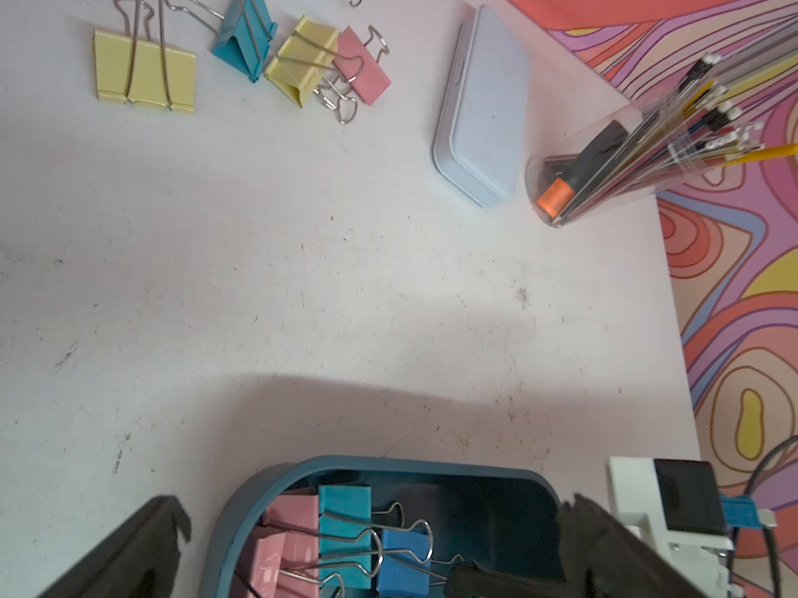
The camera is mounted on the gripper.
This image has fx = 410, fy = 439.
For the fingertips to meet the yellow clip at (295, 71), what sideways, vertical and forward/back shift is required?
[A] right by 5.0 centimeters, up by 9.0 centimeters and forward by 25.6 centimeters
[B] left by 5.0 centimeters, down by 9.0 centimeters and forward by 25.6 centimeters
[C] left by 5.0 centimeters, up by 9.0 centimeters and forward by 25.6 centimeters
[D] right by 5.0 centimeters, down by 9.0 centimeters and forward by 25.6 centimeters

[C] left by 5.0 centimeters, up by 9.0 centimeters and forward by 25.6 centimeters

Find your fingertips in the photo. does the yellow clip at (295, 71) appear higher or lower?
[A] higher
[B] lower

[A] higher

